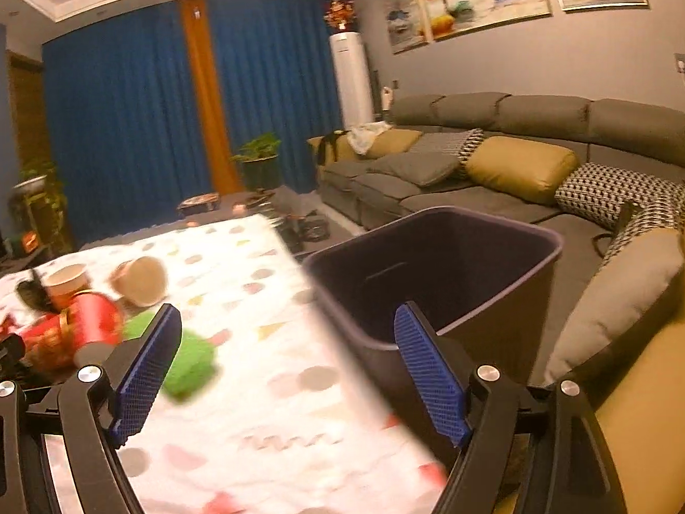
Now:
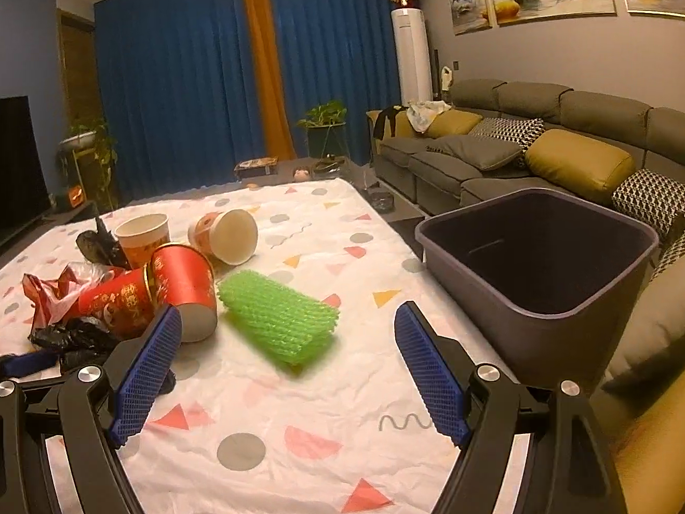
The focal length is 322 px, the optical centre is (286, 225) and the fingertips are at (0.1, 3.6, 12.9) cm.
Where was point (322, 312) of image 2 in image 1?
[204, 347]
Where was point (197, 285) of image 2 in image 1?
[103, 327]
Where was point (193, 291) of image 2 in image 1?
[100, 331]
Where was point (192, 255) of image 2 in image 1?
[100, 301]
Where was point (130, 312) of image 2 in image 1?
[53, 350]
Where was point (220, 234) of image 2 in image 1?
[132, 279]
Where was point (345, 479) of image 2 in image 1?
[206, 488]
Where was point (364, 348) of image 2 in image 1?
[240, 378]
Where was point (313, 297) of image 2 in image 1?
[203, 333]
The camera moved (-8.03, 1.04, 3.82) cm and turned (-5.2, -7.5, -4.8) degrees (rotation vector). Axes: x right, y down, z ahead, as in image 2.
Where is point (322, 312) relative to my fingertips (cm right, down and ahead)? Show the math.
Match in image 1: (204, 347)
Lens distortion: too large to triangulate
Estimated depth ~ 25.9 cm
Right of the camera ~ 3.0 cm
Down from the camera ~ 7.2 cm
From the fingertips = (right, down, depth) - fingertips = (3.0, 7.2, 25.9) - (0.1, 3.6, 12.9) = (2.9, 3.6, 13.0) cm
Between the fingers? no
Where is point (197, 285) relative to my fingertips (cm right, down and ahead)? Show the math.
Match in image 1: (103, 327)
Lens distortion: too large to triangulate
Estimated depth ~ 27.5 cm
Right of the camera ~ -7.9 cm
Down from the camera ~ 5.3 cm
From the fingertips = (right, down, depth) - fingertips = (-7.9, 5.3, 27.5) - (0.1, 3.6, 12.9) = (-8.0, 1.7, 14.6) cm
Between the fingers? no
